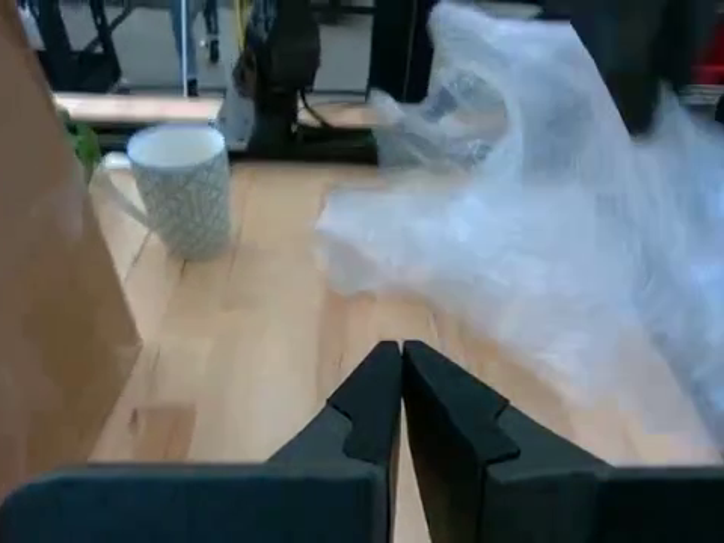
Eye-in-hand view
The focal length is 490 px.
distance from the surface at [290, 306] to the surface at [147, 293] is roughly 137 millimeters
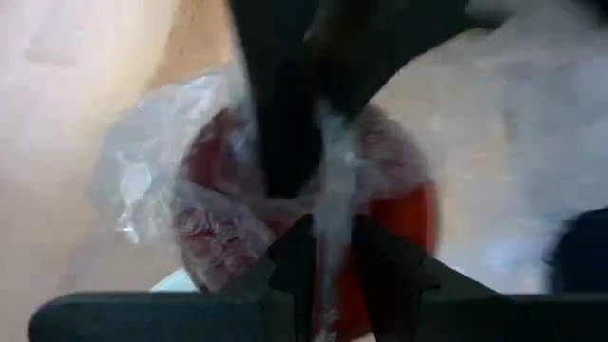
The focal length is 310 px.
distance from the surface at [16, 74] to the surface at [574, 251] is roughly 430 millimeters
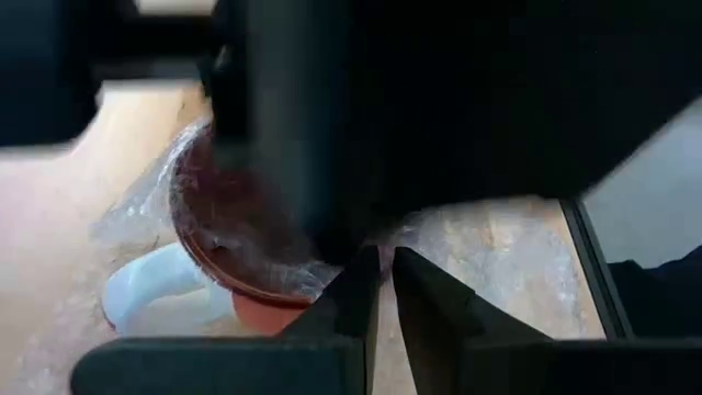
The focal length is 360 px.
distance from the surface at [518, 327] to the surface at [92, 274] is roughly 233 millimeters
